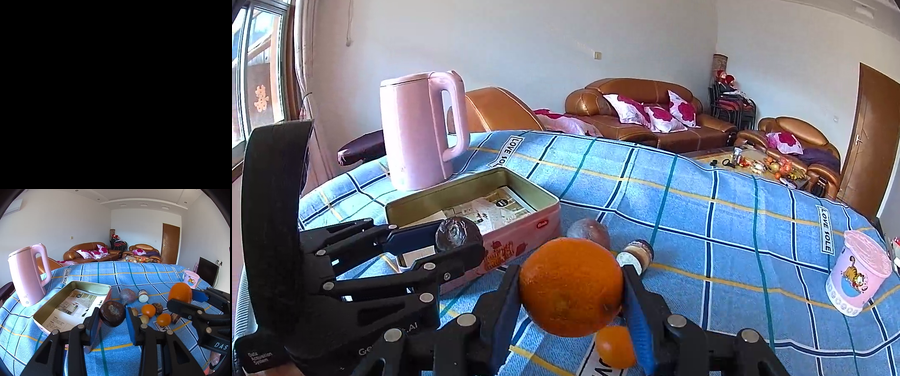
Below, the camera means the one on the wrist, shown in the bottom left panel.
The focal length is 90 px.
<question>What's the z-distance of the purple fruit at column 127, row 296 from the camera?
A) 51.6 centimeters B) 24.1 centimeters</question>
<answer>B) 24.1 centimeters</answer>
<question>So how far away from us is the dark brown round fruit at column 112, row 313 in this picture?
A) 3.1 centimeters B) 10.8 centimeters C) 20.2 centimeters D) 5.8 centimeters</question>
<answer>B) 10.8 centimeters</answer>
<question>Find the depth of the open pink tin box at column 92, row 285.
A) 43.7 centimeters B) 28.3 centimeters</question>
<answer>B) 28.3 centimeters</answer>
